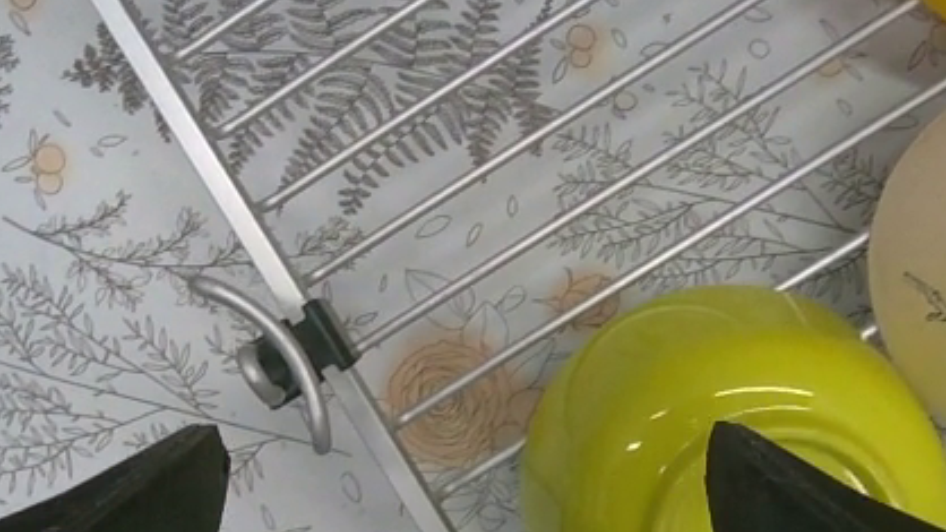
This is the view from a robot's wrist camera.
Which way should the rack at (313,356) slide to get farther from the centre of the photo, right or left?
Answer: Left
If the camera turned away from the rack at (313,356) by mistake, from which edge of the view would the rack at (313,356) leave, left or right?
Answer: Left
